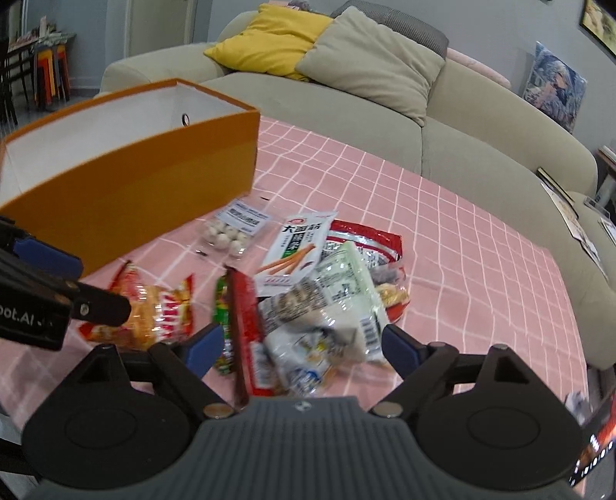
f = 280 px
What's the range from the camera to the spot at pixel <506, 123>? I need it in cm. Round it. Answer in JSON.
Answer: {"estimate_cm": 86}
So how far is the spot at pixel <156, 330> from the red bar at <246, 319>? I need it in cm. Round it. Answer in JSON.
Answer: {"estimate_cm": 7}
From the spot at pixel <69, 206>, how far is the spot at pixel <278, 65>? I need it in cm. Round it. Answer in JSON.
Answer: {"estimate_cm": 87}
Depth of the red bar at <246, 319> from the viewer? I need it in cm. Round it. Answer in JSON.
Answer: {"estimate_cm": 22}
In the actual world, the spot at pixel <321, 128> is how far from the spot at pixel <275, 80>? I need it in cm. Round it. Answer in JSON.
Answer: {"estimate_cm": 37}
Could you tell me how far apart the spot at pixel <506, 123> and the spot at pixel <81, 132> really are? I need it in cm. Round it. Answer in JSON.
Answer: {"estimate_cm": 136}
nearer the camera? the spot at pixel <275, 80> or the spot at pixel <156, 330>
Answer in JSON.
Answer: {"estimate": "spot at pixel <156, 330>"}
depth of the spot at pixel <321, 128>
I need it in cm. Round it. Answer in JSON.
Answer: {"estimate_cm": 57}
